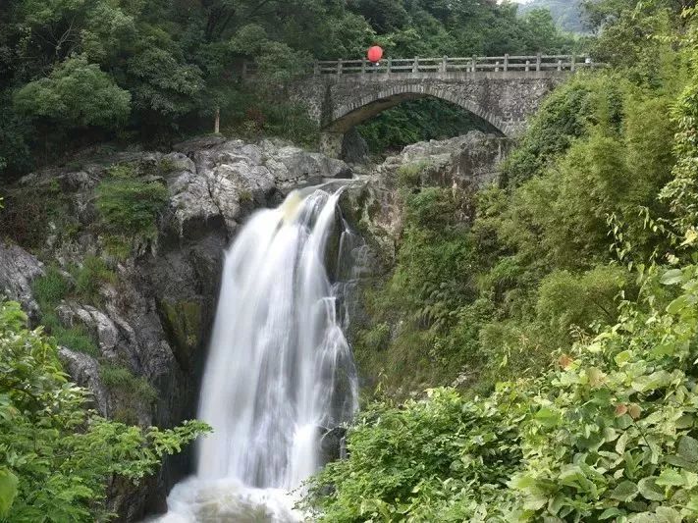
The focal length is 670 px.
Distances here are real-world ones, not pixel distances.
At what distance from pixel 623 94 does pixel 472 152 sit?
3986 mm

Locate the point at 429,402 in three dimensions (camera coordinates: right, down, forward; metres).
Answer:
(0.68, 1.20, 5.66)

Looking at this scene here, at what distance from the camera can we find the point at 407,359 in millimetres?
12256

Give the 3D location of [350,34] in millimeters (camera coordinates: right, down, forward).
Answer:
(71, -8209, 24172)

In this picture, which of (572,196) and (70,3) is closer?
(572,196)

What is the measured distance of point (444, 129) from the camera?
2912 centimetres

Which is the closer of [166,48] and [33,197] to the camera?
[33,197]

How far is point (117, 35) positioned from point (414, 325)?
35.5 feet

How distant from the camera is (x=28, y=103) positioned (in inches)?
602

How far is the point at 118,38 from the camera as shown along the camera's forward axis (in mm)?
16845

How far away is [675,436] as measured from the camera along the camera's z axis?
317 centimetres

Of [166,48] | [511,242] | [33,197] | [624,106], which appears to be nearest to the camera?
[624,106]

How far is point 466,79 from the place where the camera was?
1917 centimetres

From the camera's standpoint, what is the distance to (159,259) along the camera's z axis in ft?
45.8

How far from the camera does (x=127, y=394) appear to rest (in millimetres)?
11285

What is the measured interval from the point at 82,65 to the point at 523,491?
15247mm

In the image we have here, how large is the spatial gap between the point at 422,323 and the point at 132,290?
581 centimetres

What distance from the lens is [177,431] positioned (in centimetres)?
501

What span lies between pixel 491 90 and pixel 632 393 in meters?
16.2

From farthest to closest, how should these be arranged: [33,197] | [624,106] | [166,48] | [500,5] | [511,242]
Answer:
[500,5] → [166,48] → [33,197] → [511,242] → [624,106]

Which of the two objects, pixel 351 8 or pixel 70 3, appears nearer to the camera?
pixel 70 3

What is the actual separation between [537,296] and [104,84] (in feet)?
37.5

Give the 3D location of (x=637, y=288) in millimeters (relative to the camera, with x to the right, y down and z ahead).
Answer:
(3454, 329, 8010)
